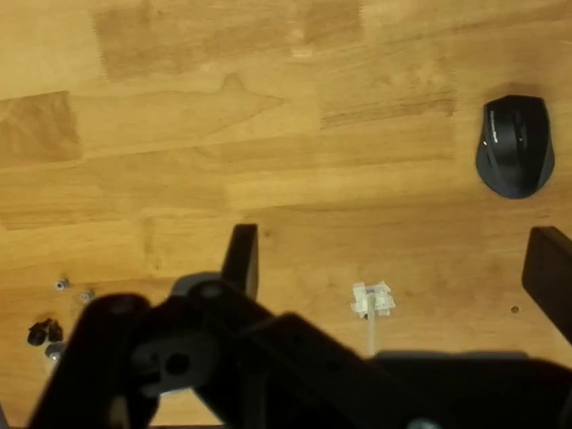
wondering how long the black mouse is
[cm] A rough figure will do.
=> 10
Range to the tabletop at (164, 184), in cm? A rough figure will do.
=> 57
